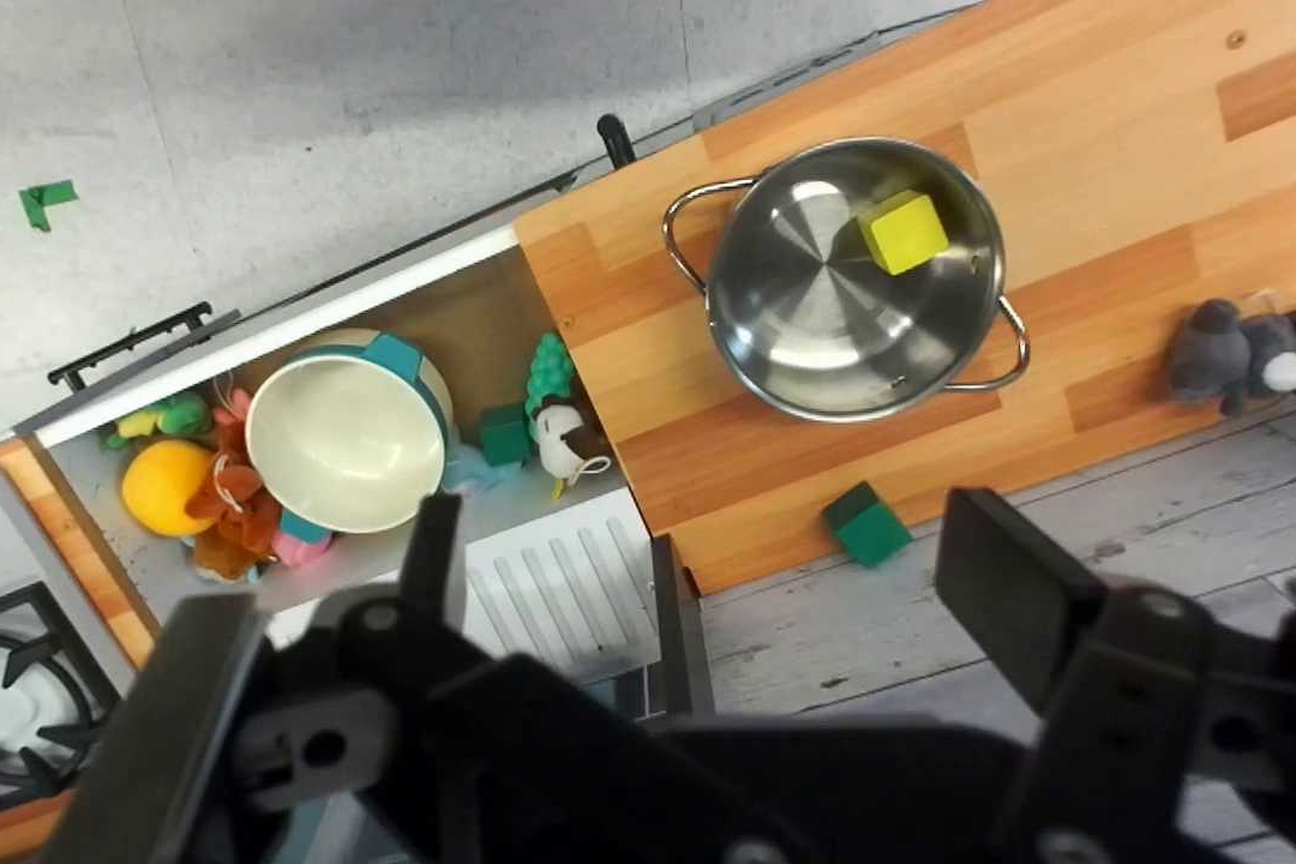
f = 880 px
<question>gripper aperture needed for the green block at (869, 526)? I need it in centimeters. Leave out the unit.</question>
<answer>4.3</answer>
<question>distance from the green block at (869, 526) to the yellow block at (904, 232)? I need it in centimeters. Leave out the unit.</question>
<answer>16.4</answer>
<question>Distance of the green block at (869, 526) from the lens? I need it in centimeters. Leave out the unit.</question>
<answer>49.5</answer>
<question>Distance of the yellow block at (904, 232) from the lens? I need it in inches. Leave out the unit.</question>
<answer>16.9</answer>
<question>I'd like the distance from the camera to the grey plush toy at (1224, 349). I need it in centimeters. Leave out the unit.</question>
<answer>43.9</answer>
